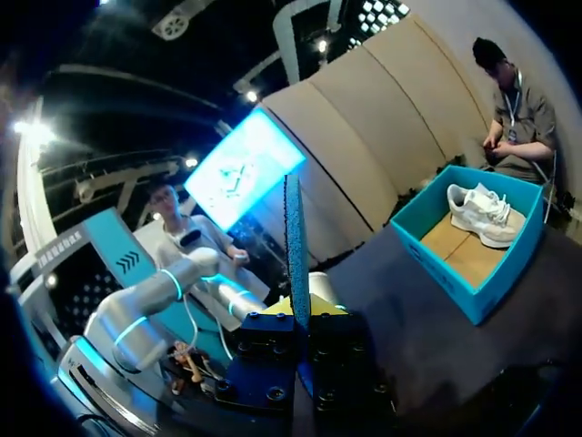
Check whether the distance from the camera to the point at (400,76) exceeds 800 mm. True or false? True.
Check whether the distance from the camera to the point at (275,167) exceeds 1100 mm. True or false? True.
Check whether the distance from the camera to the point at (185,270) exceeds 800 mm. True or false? False.
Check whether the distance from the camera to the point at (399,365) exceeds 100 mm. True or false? True.
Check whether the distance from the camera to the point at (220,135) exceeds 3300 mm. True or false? True.
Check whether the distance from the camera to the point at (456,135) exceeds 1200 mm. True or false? True.
